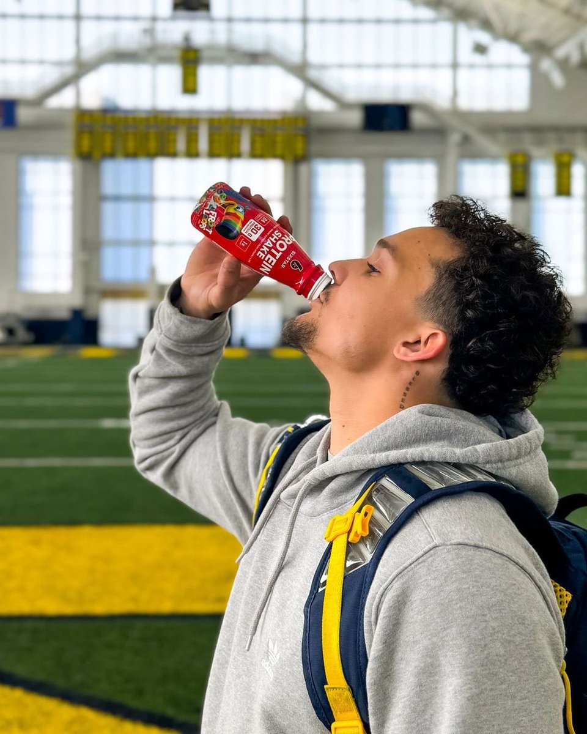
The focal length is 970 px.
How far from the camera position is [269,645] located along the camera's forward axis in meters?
1.47

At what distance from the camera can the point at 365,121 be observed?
25.4 metres

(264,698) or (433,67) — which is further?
(433,67)

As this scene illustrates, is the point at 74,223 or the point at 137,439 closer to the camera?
the point at 137,439

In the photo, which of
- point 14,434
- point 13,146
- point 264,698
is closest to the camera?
point 264,698

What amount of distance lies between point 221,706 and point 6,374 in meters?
15.0

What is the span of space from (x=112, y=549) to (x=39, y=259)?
24.9 metres

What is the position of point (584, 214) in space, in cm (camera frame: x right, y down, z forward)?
(872, -457, 2908)

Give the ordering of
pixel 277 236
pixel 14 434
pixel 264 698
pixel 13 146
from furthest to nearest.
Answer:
pixel 13 146
pixel 14 434
pixel 277 236
pixel 264 698

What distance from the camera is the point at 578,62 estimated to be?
27.0m

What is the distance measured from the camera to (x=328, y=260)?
2864cm

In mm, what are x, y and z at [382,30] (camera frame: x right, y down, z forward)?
(2606, -9842, 28406)

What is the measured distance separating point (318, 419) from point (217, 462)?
0.26m

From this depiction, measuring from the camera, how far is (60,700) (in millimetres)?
3057

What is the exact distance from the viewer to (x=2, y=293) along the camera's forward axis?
1107 inches

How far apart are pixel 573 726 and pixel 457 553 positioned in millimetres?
348

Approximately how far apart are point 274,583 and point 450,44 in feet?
94.9

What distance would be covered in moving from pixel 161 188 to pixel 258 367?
12708 mm

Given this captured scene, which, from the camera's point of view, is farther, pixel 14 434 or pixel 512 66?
pixel 512 66

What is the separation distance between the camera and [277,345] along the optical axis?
26469 mm

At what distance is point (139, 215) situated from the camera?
28531mm

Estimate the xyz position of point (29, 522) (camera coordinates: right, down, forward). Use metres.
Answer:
(-1.47, 0.87, 5.42)

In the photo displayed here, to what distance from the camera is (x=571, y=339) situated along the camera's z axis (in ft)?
5.91
